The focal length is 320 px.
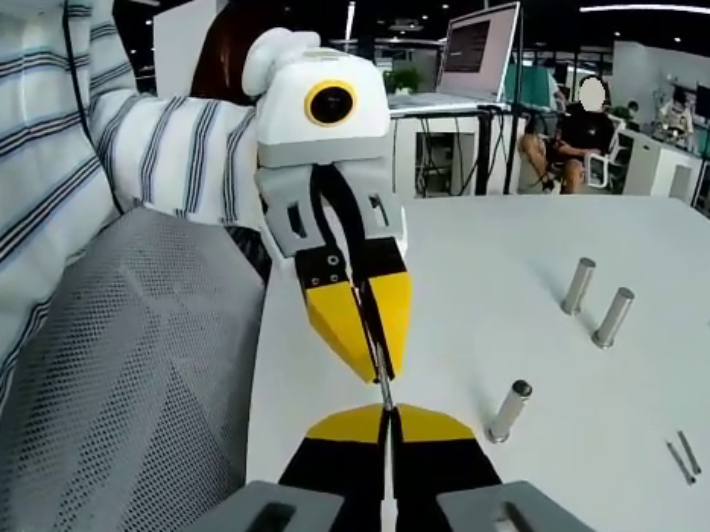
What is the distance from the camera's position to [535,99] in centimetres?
141.9

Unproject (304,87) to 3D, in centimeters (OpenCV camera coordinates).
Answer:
(-2.6, -8.9, 14.1)

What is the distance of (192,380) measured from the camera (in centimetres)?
23.6

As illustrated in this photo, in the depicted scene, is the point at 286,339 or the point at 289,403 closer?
the point at 289,403

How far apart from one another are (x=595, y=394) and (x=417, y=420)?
0.741 feet

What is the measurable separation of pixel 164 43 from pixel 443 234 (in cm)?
357.0

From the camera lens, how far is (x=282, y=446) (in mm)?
206

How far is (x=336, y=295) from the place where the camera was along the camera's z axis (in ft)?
0.46

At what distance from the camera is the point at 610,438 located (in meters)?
0.17

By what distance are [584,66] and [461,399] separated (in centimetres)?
618.7

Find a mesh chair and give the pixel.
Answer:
[125, 392]

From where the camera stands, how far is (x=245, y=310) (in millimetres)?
339

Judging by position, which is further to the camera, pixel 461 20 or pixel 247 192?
pixel 461 20

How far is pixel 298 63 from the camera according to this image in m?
0.14

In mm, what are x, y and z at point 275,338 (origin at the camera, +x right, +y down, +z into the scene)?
(-78, 71, 304)

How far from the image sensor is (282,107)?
0.15 metres

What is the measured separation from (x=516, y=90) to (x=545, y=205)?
1402mm

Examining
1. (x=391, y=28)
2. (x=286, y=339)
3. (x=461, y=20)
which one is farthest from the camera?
(x=391, y=28)
